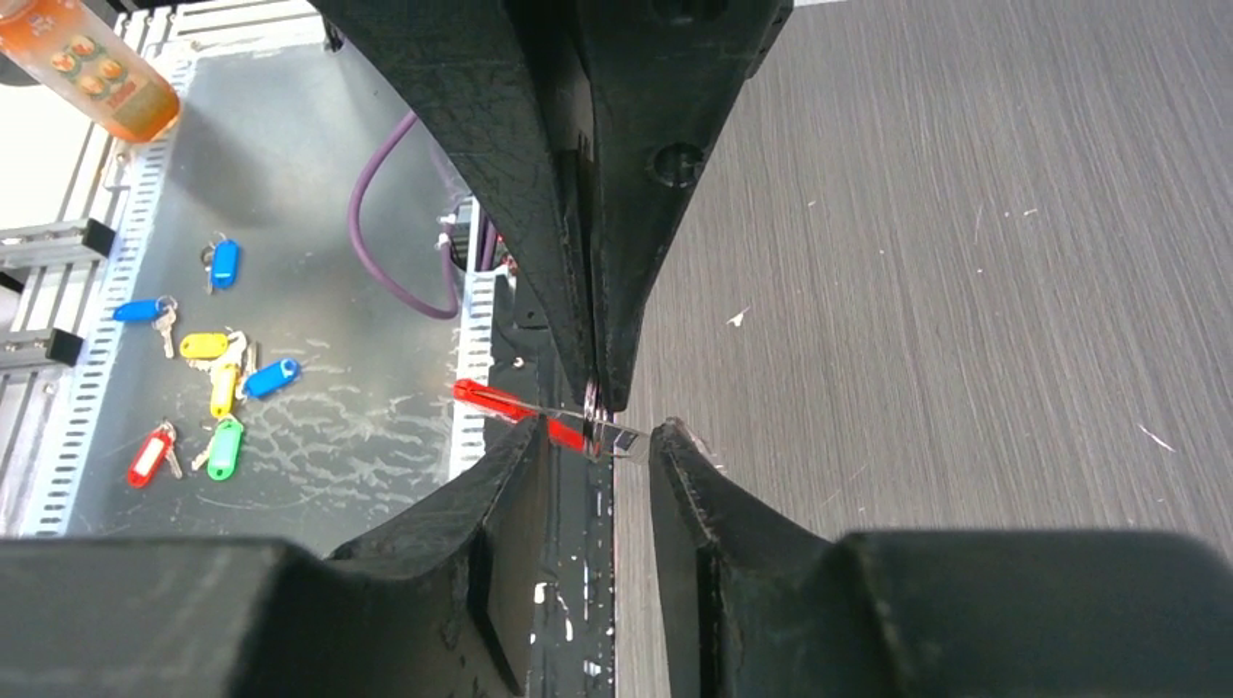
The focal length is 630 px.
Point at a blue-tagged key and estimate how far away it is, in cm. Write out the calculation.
Position in the image: (275, 377)
Edges: (245, 391), (298, 365)
Span in the image = √((298 - 245)² + (391 - 365)²) = 59 px
Real span ≈ 4.9 cm
Distance = focal length × real span / span in the image = 630 × 4.9 / 59 = 52.3 cm
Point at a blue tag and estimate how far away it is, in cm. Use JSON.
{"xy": [138, 311], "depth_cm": 57.9}
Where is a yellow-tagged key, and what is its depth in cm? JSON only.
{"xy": [202, 345], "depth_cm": 55.6}
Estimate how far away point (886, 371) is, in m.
0.467
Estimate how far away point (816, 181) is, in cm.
53.0
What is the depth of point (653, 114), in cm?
8.7
